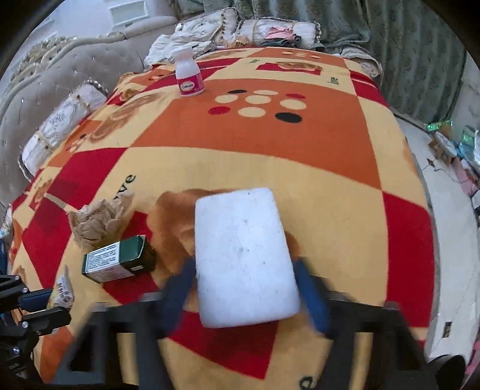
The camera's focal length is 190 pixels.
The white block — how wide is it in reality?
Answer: about 2.1 inches
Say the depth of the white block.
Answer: about 3.8 inches
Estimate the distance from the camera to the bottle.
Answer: about 10.8 inches
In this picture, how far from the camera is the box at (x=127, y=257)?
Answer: about 4.6 inches
